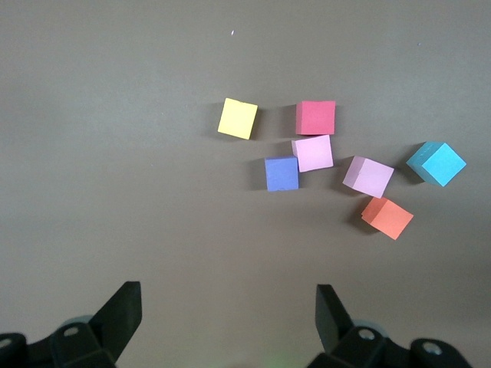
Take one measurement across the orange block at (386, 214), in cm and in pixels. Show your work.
Real size ≈ 5.7 cm
Edges: (378, 229), (394, 203)
Apparent size = √((394 - 378)² + (229 - 203)²) = 31 px
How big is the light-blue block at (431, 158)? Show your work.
Real size ≈ 8.2 cm
Edges: (420, 147), (451, 178)
Apparent size = √((451 - 420)² + (178 - 147)²) = 44 px
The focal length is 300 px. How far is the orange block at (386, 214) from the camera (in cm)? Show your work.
Depth = focal length · real size / apparent size = 300 · 5.7 / 31 = 55.2 cm
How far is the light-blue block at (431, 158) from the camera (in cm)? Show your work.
Depth = focal length · real size / apparent size = 300 · 8.2 / 44 = 55.9 cm
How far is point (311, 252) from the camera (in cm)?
64.4
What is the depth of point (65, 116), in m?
0.595
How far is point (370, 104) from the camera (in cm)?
59.2
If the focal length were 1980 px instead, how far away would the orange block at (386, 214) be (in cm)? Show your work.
Depth = focal length · real size / apparent size = 1980 · 5.7 / 31 = 364.1 cm
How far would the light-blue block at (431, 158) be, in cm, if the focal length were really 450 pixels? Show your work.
Depth = focal length · real size / apparent size = 450 · 8.2 / 44 = 83.9 cm
